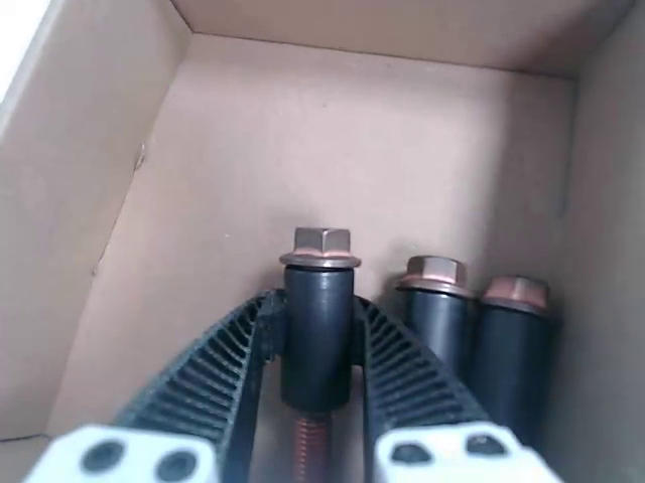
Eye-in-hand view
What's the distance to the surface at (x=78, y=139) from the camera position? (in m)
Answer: 0.138
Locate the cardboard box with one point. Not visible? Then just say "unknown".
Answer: (x=301, y=130)
